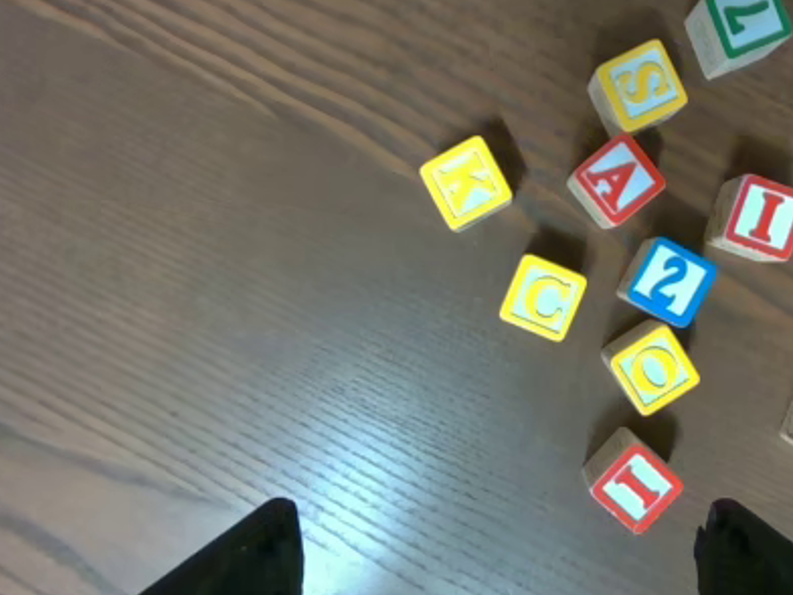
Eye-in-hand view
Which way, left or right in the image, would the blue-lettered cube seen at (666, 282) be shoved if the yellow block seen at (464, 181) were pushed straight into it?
Right
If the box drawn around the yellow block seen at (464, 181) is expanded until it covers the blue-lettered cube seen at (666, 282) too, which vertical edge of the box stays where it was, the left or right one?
Left
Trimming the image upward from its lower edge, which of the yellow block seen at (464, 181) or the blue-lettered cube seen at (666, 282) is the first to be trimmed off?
The blue-lettered cube
